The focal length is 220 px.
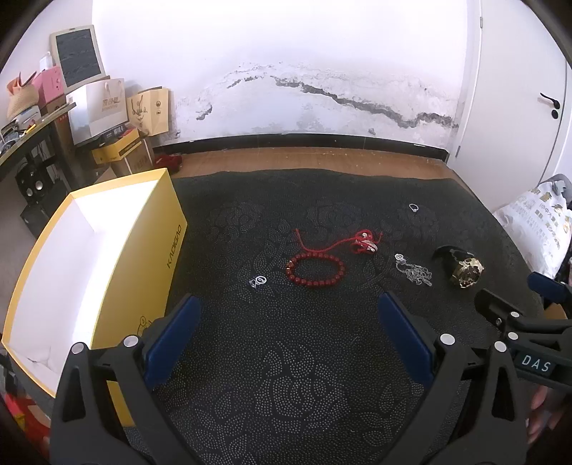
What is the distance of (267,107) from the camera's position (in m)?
1.339

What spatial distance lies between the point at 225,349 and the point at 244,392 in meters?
0.053

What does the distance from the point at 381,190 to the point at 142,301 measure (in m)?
0.433

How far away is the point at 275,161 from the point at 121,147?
1.001 meters

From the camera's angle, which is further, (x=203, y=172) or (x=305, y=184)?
(x=203, y=172)

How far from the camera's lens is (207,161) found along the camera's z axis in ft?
4.714

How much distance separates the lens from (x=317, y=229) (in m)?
0.331

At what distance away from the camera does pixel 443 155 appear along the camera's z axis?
1.487 metres

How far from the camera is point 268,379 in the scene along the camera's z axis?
0.185 m

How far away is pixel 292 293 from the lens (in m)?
0.257

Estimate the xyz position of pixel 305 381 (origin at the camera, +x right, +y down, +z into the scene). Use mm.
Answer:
(19, 150, 183)

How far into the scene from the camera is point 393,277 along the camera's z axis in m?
0.267

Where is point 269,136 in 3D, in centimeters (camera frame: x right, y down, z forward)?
(-12.8, -69.1, 148.4)

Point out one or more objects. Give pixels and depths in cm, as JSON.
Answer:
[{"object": "small silver charm", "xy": [258, 282], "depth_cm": 26.4}, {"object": "yellow box", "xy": [107, 258], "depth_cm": 28.3}, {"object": "black mat", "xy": [286, 376], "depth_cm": 18.8}]

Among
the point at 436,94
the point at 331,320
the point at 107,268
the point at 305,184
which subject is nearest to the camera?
the point at 331,320

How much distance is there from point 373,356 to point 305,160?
1.355 metres

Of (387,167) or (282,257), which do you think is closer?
(282,257)

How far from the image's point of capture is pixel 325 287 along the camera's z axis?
0.262m
